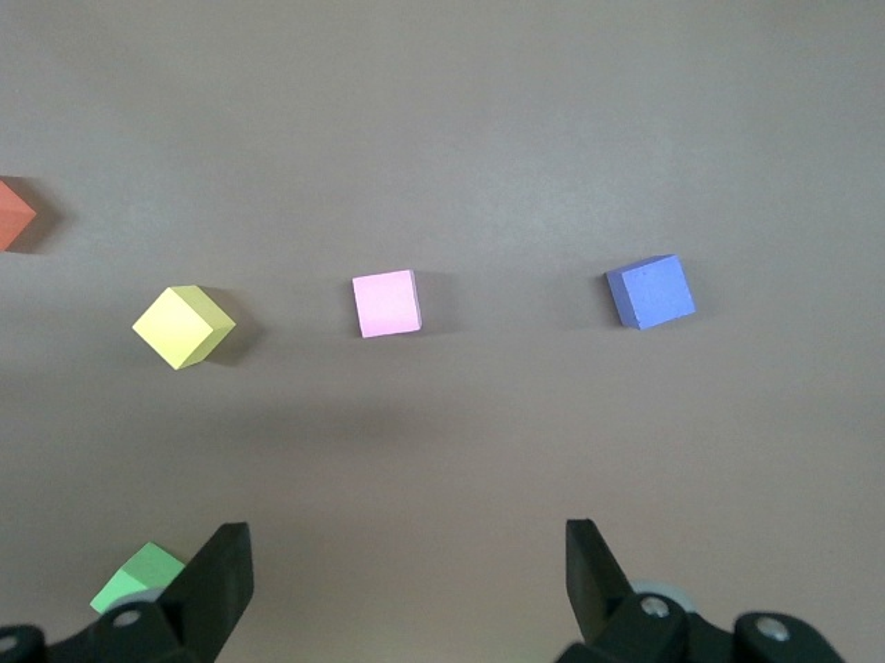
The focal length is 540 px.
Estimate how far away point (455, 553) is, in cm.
64.1
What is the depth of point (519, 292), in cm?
59.7
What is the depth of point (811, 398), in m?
0.603
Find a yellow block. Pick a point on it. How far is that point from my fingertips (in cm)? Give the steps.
Where the fingertips would meet: pixel (410, 528), depth ≈ 16.4 cm
Yellow block: pixel (183, 326), depth ≈ 53.8 cm
Ahead = object depth - fingertip depth = 53.8 - 16.4 = 37.4 cm
Right of the fingertips ≈ -25.5 cm
Down from the fingertips ≈ -6.7 cm
Distance = sqrt(ahead^2 + right^2 + down^2) = sqrt(37.4^2 + (-25.5)^2 + (-6.7)^2) = 45.8 cm
